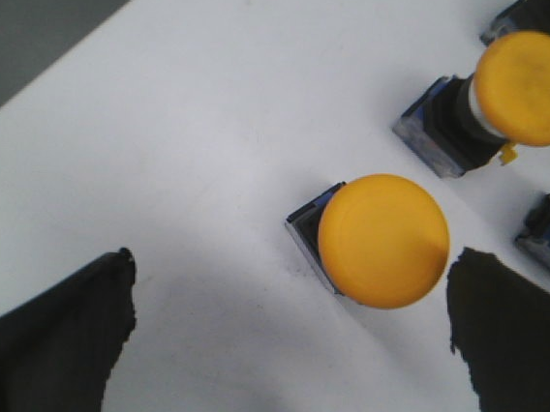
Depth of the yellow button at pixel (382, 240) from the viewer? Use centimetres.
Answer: Approximately 13.5 centimetres.
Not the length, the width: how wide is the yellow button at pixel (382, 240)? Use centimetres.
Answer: Approximately 3.8 centimetres.
